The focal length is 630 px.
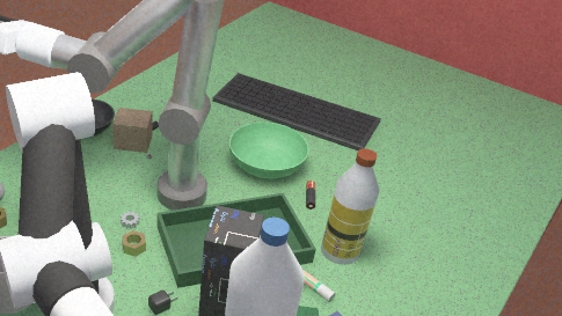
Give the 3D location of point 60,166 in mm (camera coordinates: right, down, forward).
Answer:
(-258, 9, 711)

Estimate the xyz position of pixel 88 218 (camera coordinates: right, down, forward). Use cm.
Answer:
(-26.2, 8.2, 82.8)

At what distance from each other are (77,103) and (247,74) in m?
0.858

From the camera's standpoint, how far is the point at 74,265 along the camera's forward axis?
0.680m

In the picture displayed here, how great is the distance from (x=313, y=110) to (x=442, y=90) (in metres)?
0.363

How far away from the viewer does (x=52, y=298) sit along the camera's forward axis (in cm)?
64.2

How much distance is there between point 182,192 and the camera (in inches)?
44.49

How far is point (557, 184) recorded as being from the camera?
135.6cm

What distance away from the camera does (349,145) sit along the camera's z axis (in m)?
1.361

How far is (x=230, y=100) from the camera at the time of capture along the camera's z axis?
1434 mm

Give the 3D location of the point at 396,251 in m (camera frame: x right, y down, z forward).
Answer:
(0.201, 0.166, 1.136)

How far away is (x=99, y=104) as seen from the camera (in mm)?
1324

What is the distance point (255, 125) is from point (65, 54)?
0.450 m

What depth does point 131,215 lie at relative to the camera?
1.100m

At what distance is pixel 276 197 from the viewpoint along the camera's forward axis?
1.161 meters
